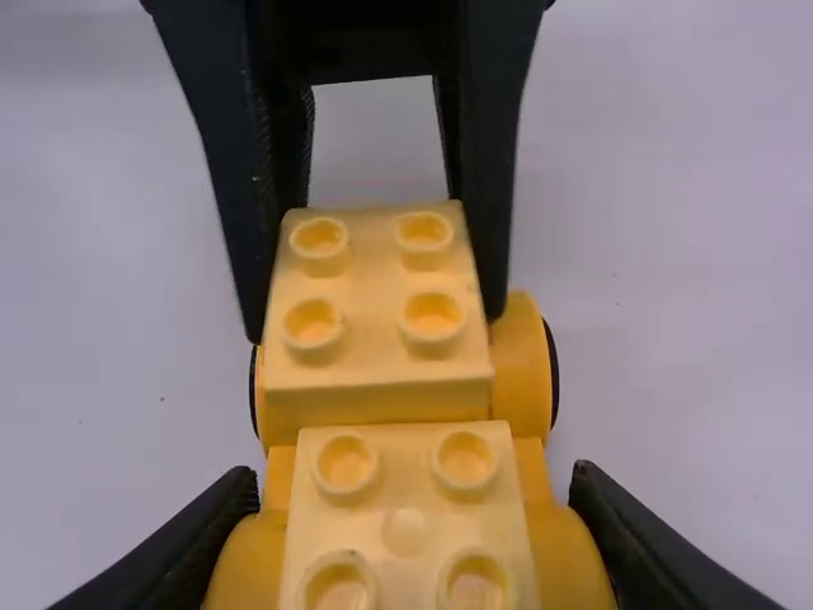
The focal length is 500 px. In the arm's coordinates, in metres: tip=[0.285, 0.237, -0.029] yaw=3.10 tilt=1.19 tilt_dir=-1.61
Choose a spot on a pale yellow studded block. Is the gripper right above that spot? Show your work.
Pale yellow studded block: at (388, 299)
Where the gripper would land: (411, 493)
Gap right in the image ≈ -0.003 m
Gap up in the image ≈ 0.019 m
Image right, in the arm's axes = (cos(yaw), sin(yaw)) = (cos(3.10), sin(3.10)) = (-0.999, 0.042)
Image up, in the arm's axes = (-sin(yaw), cos(yaw)) = (-0.042, -0.999)
Move = gap right × image right + gap up × image up = -0.003 × (-0.999, 0.042) + 0.019 × (-0.042, -0.999) = (0.002, -0.019) m
New position = tip + move = (0.285, 0.237) + (0.002, -0.019) = (0.287, 0.218) m
Length of the move = √(0.002² + (-0.019)²) = 0.019 m
Lined up (within 0.02 m)? 0.019 < 0.02, so yes
